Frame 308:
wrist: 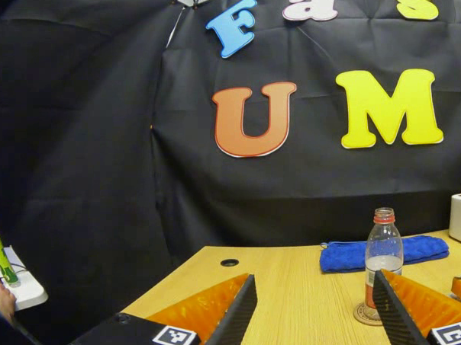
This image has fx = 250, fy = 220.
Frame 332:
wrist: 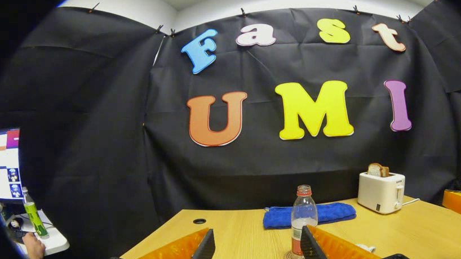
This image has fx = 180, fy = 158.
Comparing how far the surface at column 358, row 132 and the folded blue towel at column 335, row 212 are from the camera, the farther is the surface at column 358, row 132.
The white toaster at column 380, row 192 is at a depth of 43.6 centimetres.
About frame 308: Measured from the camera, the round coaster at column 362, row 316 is 28.2 centimetres away.
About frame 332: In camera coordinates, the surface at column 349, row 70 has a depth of 71.4 centimetres.
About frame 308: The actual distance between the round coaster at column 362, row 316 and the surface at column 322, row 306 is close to 8.2 centimetres.
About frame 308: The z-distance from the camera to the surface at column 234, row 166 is 79.4 centimetres.
